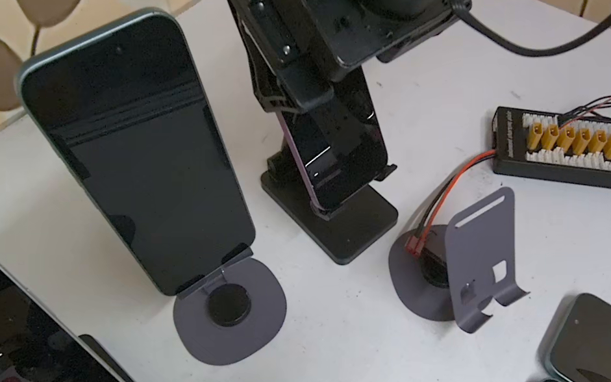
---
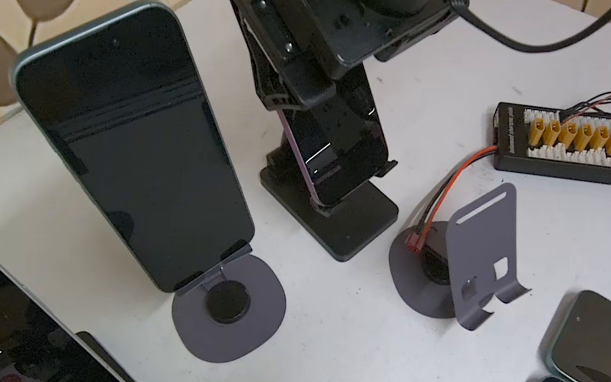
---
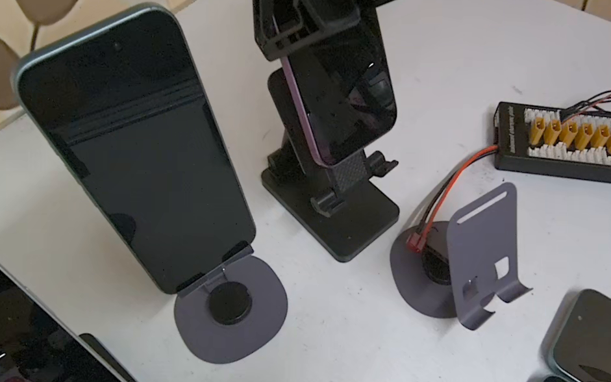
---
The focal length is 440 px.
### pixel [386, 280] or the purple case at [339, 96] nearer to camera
I'd say the purple case at [339, 96].

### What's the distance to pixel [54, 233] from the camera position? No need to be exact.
The camera is 38 centimeters from pixel [54, 233].

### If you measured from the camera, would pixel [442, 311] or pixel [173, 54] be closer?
Pixel [173, 54], I think.

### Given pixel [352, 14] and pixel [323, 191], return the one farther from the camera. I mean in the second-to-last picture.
That would be pixel [323, 191].

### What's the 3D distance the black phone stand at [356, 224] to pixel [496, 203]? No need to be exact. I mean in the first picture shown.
approx 12 centimeters

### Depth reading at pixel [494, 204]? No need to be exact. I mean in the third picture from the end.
About 27 centimeters from the camera.

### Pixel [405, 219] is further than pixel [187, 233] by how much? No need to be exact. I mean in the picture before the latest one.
Something like 10 centimeters.

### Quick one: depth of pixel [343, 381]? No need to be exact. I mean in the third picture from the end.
Maybe 29 centimeters.

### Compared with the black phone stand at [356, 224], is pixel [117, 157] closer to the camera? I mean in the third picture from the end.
yes

